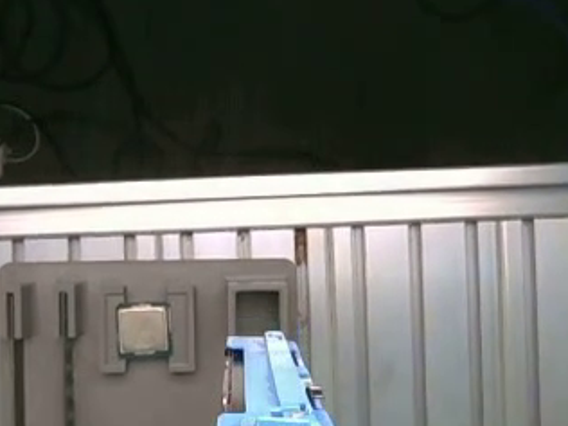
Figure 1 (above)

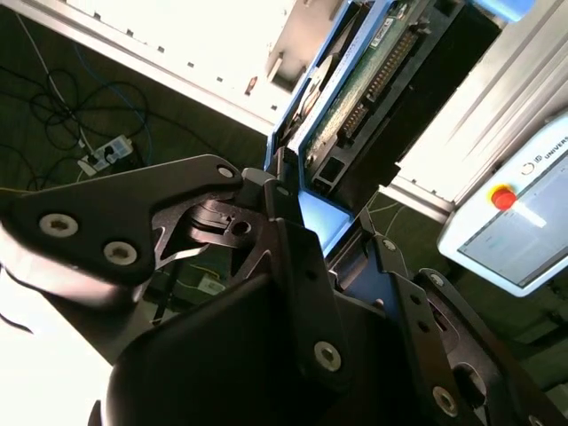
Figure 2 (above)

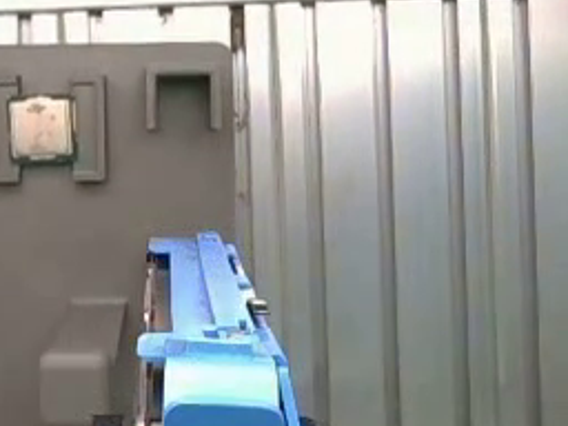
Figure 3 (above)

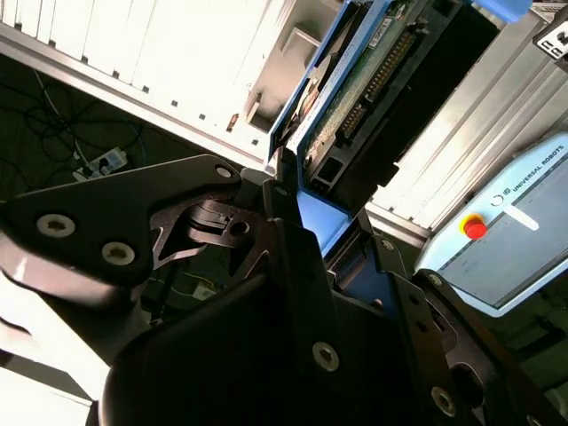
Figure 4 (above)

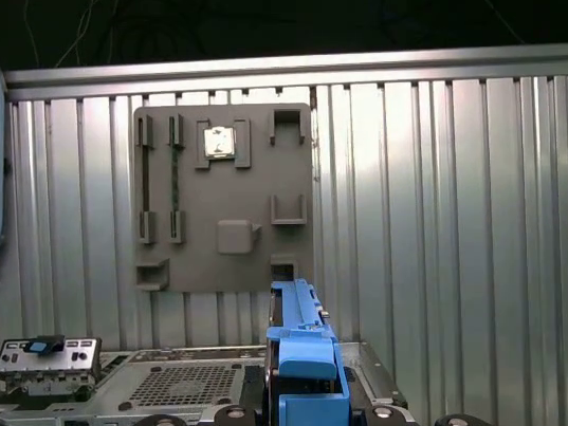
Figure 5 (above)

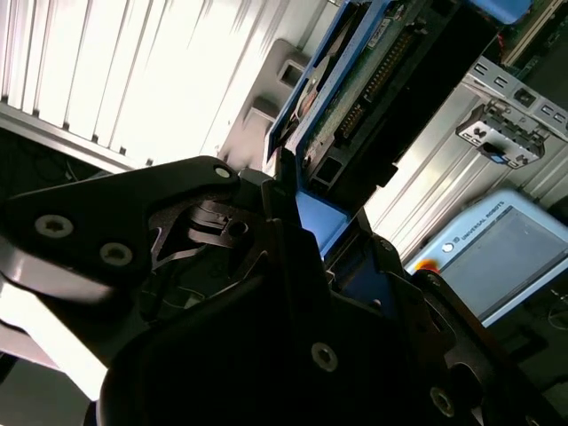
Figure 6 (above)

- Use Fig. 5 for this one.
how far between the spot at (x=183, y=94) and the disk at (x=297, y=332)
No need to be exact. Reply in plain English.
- Between the spot at (x=183, y=94) and the disk at (x=297, y=332), the distance is 41 centimeters.
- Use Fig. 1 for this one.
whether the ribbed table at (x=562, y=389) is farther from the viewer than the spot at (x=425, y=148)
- No
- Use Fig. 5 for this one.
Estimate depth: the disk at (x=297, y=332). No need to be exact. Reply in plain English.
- The disk at (x=297, y=332) appears at a camera distance of 15 centimeters.
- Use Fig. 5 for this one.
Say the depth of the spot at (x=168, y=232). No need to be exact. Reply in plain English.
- Relative to the camera, the spot at (x=168, y=232) sits at a depth of 48 centimeters.
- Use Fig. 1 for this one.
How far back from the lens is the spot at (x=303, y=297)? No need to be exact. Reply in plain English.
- The spot at (x=303, y=297) appears at a camera distance of 50 centimeters.
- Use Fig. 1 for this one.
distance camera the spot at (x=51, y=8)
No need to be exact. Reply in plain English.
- The spot at (x=51, y=8) lies at roughly 130 centimeters from the camera.
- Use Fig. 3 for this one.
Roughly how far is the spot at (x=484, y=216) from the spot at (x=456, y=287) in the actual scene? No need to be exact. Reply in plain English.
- Taking depth into account, the spot at (x=484, y=216) and the spot at (x=456, y=287) are 4 centimeters apart.
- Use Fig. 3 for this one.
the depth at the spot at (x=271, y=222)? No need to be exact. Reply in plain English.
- Along the camera's viewing axis, the spot at (x=271, y=222) is 50 centimeters out.
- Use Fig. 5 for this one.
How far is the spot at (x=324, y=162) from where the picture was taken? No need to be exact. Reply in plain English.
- Looking through the camera, the spot at (x=324, y=162) is about 49 centimeters away.
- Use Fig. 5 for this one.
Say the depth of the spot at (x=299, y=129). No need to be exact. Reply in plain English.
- Measured from the camera, the spot at (x=299, y=129) is 47 centimeters away.
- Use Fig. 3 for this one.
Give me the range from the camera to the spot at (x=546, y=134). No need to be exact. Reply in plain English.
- In camera coordinates, the spot at (x=546, y=134) has a depth of 51 centimeters.
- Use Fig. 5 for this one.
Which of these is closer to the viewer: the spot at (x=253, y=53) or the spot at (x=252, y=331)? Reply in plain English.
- Between the spot at (x=252, y=331) and the spot at (x=253, y=53), the nearer to the camera turns out to be the spot at (x=252, y=331).
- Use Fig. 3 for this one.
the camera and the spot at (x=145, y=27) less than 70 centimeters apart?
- Yes
